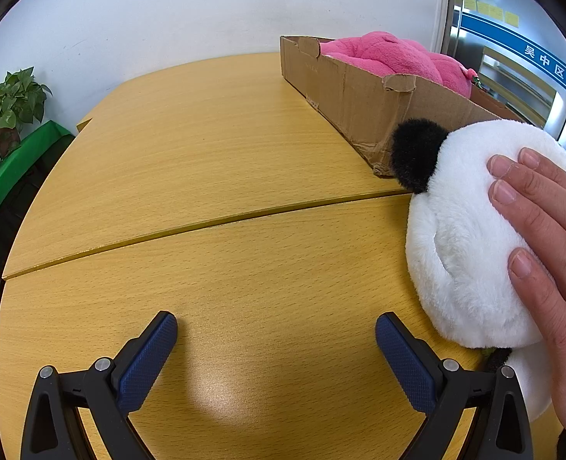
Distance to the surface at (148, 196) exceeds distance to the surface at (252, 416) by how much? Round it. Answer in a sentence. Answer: Along the optical axis, the surface at (148, 196) is offset behind the surface at (252, 416) by 0.08 m.
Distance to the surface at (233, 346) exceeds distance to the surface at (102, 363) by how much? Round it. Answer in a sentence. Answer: Along the optical axis, the surface at (233, 346) is offset behind the surface at (102, 363) by 0.04 m.
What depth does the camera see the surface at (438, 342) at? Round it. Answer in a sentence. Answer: From where the picture was taken, the surface at (438, 342) is about 0.10 m away.
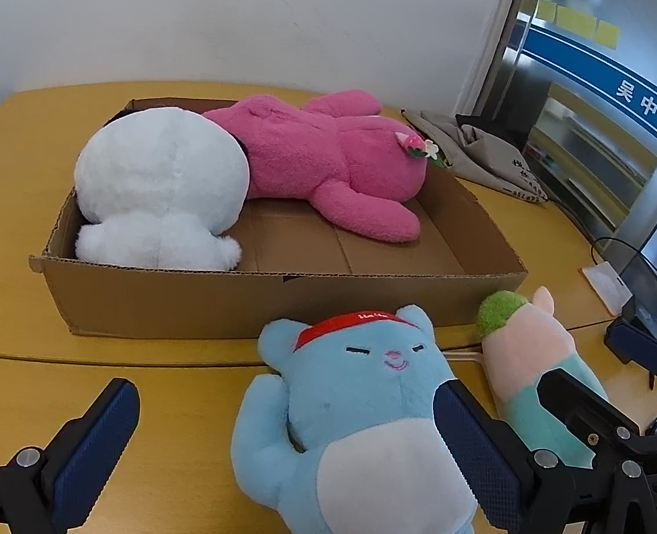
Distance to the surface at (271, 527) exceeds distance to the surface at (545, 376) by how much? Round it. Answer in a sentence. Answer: Along the optical axis, the surface at (271, 527) is offset behind the surface at (545, 376) by 0.05 m.
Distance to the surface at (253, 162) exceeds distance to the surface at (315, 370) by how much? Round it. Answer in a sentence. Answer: Along the optical axis, the surface at (253, 162) is offset behind the surface at (315, 370) by 0.17 m.
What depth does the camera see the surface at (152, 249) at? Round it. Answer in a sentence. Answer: From where the picture was taken, the surface at (152, 249) is about 0.24 m away.
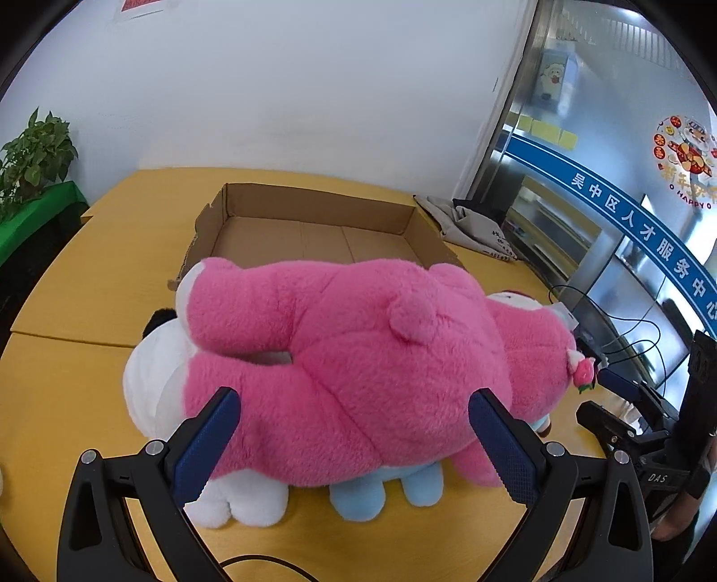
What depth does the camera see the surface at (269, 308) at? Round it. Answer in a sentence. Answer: From where the picture was taken, the surface at (269, 308) is about 0.17 m away.
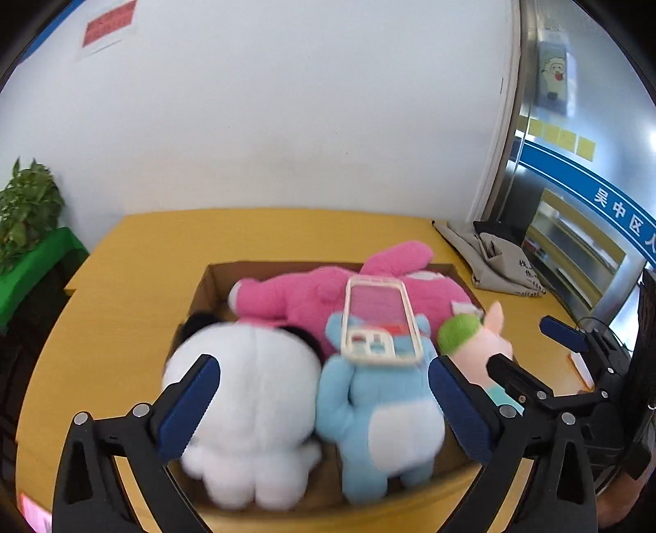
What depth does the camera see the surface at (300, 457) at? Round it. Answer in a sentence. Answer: From where the picture was taken, the surface at (300, 457) is about 0.20 m away.
